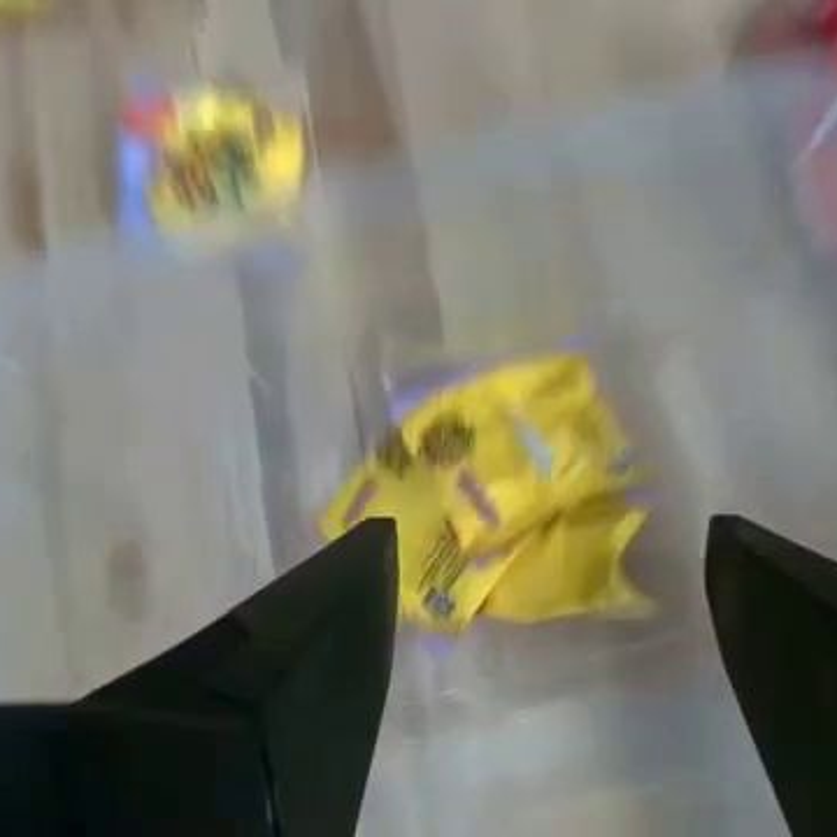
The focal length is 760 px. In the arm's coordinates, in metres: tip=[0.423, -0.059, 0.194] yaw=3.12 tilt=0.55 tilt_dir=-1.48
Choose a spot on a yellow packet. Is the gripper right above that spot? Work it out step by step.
Yellow packet: pixel (561, 582)
Where the gripper would land: (553, 552)
Error right in the image ≈ 0.003 m
Error up in the image ≈ -0.011 m
Image right, in the arm's axes = (cos(yaw), sin(yaw)) = (cos(3.12), sin(3.12)) = (-1.000, 0.022)
Image up, in the arm's axes = (-sin(yaw), cos(yaw)) = (-0.022, -1.000)
Move = error right * image right + error up * image up = 0.003 * (-1.000, 0.022) + (-0.011) * (-0.022, -1.000) = (-0.003, 0.011) m
New position = tip + move = (0.423, -0.059) + (-0.003, 0.011) = (0.420, -0.048) m
Distance to move = sqrt((-0.003)^2 + 0.011^2) = 0.011 m
Lined up (within 0.02 m)? 0.011 < 0.02, so yes
